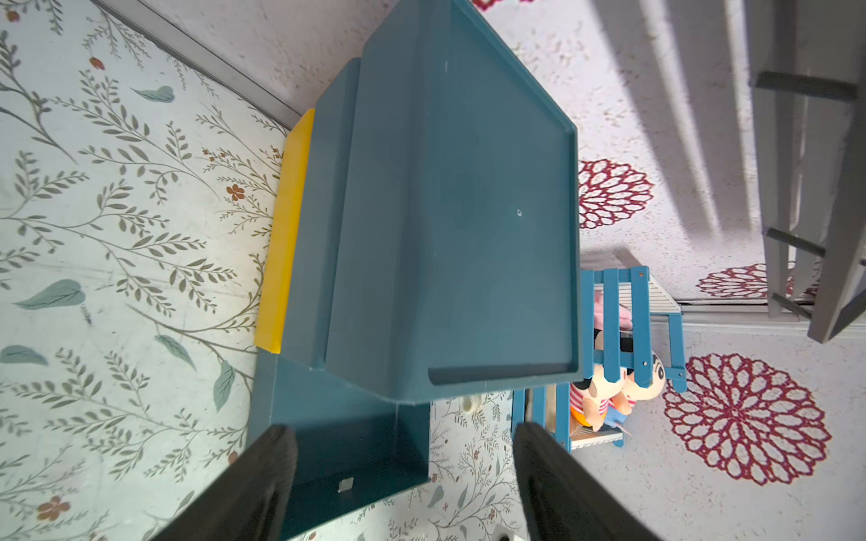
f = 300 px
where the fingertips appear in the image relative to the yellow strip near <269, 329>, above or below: Below.
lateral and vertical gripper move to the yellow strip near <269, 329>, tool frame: 12 centimeters to the left, 7 centimeters down.
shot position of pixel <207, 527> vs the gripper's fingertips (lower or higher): Lower.
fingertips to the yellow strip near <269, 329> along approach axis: 14 centimeters.
